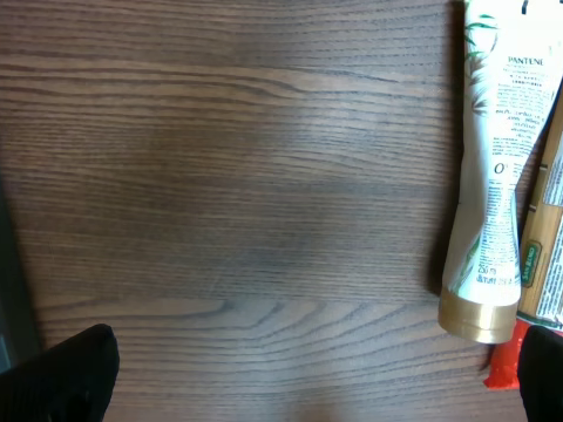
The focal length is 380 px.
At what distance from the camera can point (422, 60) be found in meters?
0.239

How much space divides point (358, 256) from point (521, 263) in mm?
113

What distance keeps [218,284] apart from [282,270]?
4.7 cm

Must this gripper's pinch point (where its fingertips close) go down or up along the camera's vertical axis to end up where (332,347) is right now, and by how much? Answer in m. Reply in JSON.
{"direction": "down", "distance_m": 0.071}

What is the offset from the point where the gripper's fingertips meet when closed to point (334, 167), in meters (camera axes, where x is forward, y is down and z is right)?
(0.162, -0.064, 0.030)

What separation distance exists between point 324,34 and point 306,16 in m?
0.015

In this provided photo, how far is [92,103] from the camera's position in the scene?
254 mm

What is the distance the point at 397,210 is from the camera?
0.262m

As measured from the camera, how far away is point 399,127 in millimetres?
249

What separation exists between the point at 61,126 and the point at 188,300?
144 mm

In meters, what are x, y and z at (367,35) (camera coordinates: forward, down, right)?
(0.237, -0.111, 0.055)

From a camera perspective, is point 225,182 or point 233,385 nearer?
point 225,182

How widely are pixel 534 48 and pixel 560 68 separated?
2.1cm

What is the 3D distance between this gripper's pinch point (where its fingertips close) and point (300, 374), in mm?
221

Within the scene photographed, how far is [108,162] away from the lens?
0.263 meters

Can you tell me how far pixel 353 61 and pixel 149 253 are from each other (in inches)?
7.51

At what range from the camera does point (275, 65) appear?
24.4 centimetres

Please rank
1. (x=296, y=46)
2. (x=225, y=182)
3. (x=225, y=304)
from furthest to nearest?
(x=225, y=304) > (x=225, y=182) > (x=296, y=46)

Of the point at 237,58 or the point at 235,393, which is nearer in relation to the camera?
the point at 237,58

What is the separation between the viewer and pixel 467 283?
224mm

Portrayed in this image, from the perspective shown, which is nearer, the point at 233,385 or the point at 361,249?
the point at 361,249

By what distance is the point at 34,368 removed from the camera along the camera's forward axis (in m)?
0.074

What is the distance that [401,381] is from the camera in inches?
11.58

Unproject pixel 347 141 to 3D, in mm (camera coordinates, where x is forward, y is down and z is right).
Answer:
(253, -47, 45)

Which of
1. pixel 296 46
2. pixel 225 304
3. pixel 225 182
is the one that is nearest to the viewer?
pixel 296 46

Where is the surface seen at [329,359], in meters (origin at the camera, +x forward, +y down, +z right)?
(0.292, 0.115, 0.037)

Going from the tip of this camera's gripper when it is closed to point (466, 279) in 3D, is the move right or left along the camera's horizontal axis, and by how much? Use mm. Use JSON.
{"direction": "right", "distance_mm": 106}
